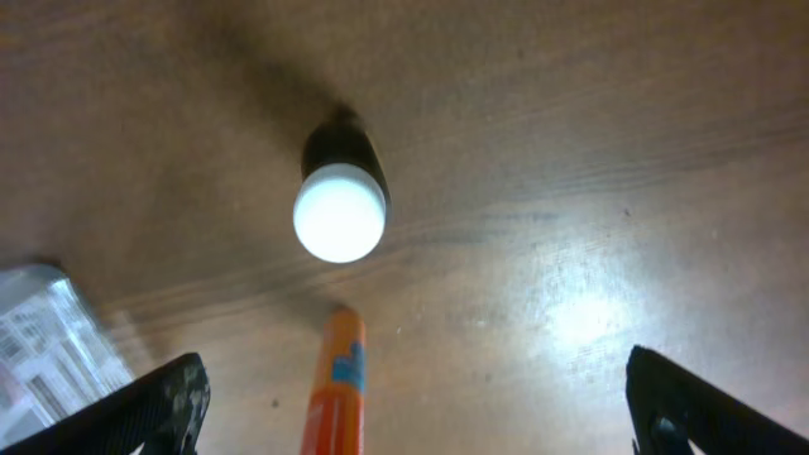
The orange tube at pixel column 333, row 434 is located 10.1 cm from the end effector's fingertips.
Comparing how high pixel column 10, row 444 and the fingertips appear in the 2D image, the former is lower.
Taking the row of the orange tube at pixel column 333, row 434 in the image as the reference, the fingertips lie above it.
